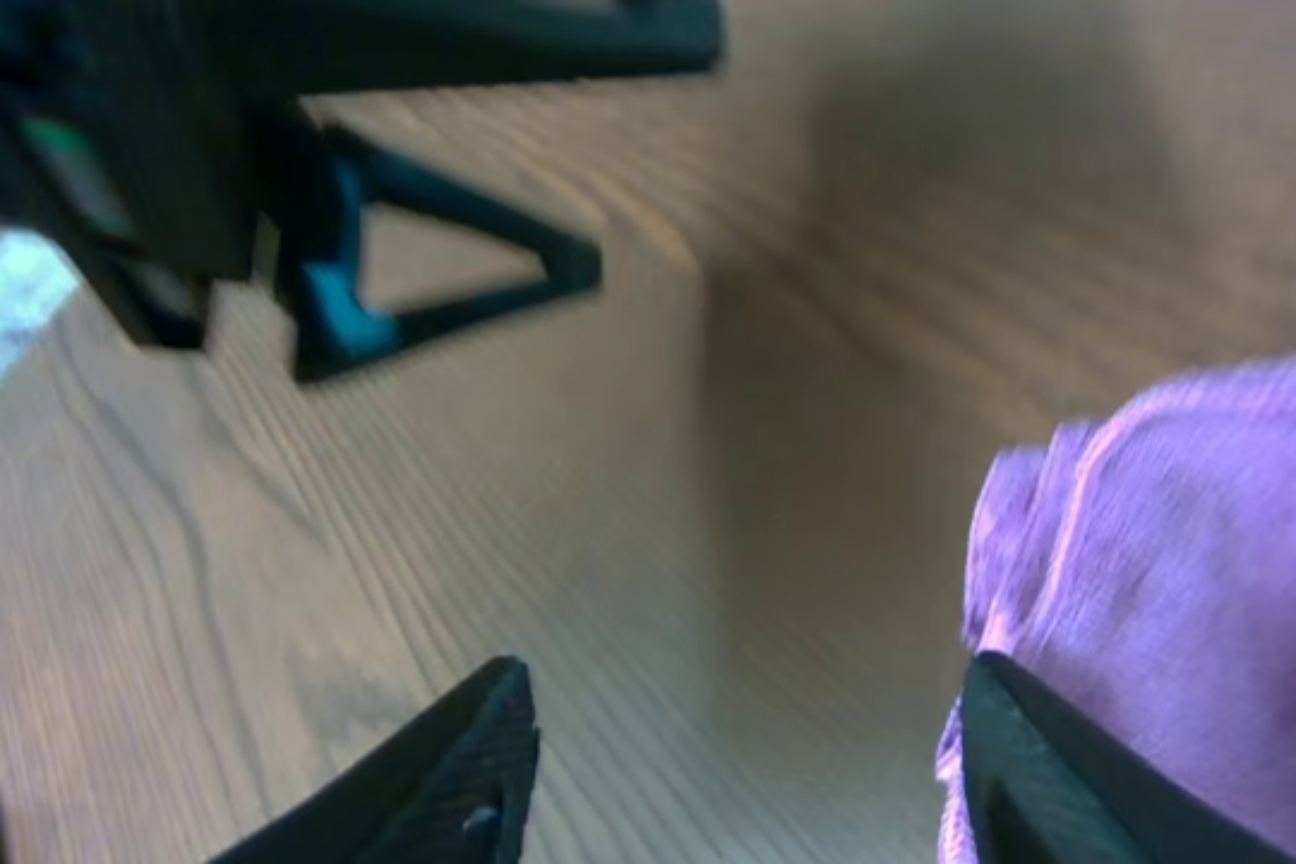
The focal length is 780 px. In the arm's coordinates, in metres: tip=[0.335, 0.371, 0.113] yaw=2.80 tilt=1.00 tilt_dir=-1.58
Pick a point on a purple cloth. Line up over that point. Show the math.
Purple cloth: at (1242, 548)
Spot straight below the gripper: (959, 779)
Offset right in the picture ~ 0.073 m
Offset up in the picture ~ 0.046 m
Picture right, in the arm's axes = (cos(yaw), sin(yaw)) = (cos(2.80), sin(2.80)) = (-0.942, 0.335)
Picture up, in the arm's axes = (-sin(yaw), cos(yaw)) = (-0.335, -0.942)
Move = offset right * picture right + offset up * picture up = 0.073 * (-0.942, 0.335) + 0.046 * (-0.335, -0.942) = (-0.084, -0.019) m
Goal = tip + move = (0.335, 0.371) + (-0.084, -0.019) = (0.251, 0.352) m
Length of the move = sqrt((-0.084)**2 + (-0.019)**2) = 0.086 m
Lined up to begin with (within 0.02 m)? 0.086 >= 0.02, so no
